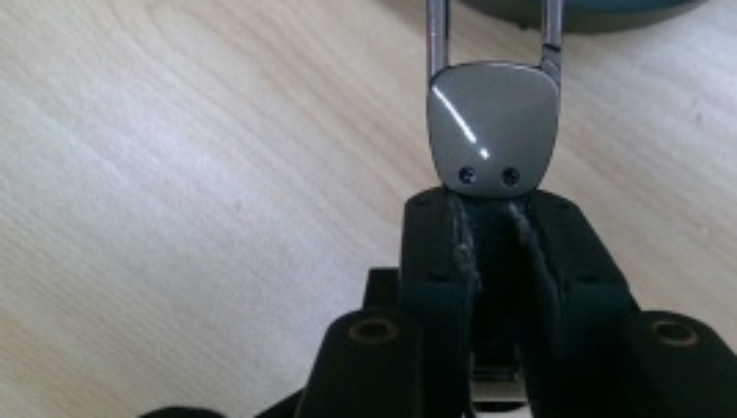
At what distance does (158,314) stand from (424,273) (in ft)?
0.462

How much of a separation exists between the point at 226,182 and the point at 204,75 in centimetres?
3.3

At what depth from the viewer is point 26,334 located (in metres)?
0.204

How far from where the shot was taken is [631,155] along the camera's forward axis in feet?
0.570

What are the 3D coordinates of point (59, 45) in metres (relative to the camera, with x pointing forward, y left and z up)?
(0.194, 0.093, 0.050)

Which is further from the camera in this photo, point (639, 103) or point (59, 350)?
point (59, 350)

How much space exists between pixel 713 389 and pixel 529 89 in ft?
0.178

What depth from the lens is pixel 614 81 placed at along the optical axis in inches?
6.79

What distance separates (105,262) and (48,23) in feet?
0.246

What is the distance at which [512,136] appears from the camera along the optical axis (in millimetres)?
98

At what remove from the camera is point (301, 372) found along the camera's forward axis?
0.193 meters

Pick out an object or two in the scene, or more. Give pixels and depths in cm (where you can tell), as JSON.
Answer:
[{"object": "grey metal keychain clip", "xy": [493, 94]}, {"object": "table", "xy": [133, 136], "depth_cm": 19.4}]

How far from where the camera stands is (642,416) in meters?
0.062

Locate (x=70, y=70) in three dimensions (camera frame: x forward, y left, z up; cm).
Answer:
(19.4, 9.0, 4.3)

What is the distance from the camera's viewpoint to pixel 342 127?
0.606ft

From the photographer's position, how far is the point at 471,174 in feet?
0.337

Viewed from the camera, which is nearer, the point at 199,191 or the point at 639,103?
the point at 639,103
